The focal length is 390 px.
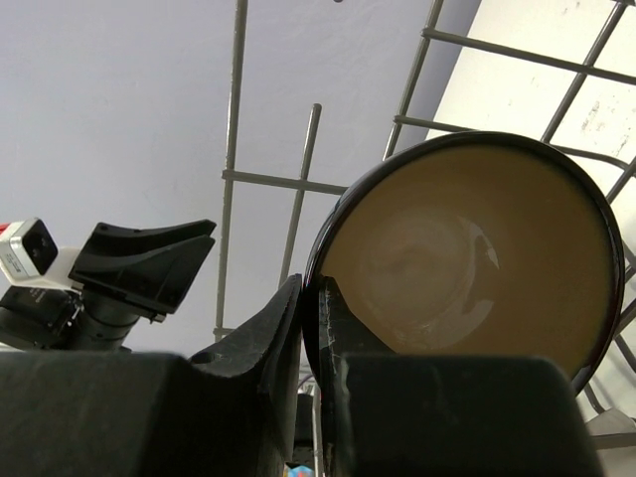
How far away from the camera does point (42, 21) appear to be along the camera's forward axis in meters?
0.483

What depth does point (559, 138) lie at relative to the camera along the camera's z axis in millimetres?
304

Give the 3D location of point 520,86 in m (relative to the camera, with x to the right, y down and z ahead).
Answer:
(0.183, -0.141, 0.364)

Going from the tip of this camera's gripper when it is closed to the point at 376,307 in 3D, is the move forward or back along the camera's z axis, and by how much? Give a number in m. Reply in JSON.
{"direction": "forward", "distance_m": 0.025}

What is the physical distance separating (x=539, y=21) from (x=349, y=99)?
26.9 cm

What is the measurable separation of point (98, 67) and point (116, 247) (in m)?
0.285

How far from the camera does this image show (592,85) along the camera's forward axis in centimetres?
28.0

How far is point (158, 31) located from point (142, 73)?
0.061m

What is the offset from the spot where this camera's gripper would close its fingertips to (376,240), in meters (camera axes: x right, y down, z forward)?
(0.027, -0.017, 0.019)

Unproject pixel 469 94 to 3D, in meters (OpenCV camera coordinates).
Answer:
(0.169, -0.166, 0.455)

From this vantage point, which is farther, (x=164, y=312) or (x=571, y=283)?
(x=164, y=312)

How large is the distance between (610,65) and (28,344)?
54.4 cm

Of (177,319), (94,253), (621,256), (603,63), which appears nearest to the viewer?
(621,256)

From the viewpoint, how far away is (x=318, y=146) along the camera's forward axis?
0.606 m

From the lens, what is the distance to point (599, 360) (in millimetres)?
159

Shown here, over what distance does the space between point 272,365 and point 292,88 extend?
0.535m

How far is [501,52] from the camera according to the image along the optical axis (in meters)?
0.175

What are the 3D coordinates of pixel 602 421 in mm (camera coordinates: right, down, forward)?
(93, 62, 130)

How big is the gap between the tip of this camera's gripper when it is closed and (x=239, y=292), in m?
0.660

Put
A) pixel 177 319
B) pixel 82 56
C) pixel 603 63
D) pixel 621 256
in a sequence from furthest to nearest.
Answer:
pixel 177 319, pixel 82 56, pixel 603 63, pixel 621 256

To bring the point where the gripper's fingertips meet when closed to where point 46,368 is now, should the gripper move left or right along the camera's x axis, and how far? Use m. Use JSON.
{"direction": "left", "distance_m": 0.019}

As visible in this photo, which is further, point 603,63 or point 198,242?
point 198,242

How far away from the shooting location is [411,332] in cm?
18.0

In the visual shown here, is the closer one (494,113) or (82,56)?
(494,113)

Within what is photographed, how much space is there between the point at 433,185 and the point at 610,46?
0.219 meters

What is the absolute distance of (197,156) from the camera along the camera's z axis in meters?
0.602

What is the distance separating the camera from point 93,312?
0.381 m
